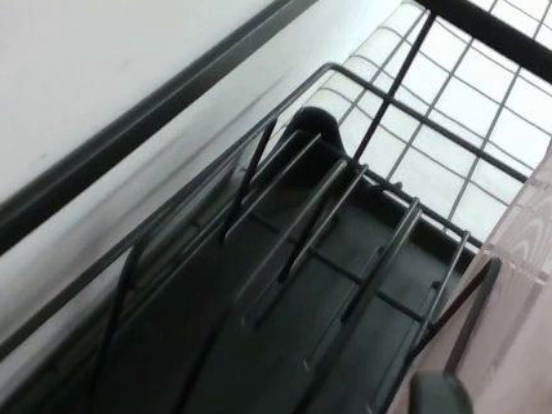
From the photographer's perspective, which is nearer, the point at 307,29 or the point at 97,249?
the point at 97,249

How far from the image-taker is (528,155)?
19.39 inches

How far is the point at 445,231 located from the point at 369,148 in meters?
0.074

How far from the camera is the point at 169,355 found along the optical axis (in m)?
0.297

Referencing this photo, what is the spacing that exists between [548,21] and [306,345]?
45.3 centimetres

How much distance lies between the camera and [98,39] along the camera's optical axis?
0.587ft

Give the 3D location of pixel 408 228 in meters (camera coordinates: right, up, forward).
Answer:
(0.063, -0.011, 0.374)

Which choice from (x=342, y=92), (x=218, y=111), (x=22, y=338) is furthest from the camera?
(x=342, y=92)

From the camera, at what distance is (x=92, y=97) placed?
0.627 ft

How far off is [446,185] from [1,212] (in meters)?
0.310

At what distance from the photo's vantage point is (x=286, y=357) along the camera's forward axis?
1.028ft

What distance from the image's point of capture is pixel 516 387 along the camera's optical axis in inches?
5.34

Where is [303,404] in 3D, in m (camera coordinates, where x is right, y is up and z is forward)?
(0.011, -0.076, 0.299)

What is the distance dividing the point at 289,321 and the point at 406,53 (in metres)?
0.266

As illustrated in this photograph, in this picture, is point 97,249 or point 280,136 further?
point 280,136

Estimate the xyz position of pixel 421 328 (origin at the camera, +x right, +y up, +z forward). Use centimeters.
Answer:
(5.8, -4.9, 31.1)

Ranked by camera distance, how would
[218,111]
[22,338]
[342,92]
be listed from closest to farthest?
[22,338] < [218,111] < [342,92]

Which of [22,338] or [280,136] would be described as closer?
[22,338]

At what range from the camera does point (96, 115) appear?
198 millimetres

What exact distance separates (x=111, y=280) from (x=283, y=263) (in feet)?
0.282

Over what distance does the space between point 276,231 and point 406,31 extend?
250mm

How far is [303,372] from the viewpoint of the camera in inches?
12.27

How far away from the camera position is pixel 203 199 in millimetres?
350
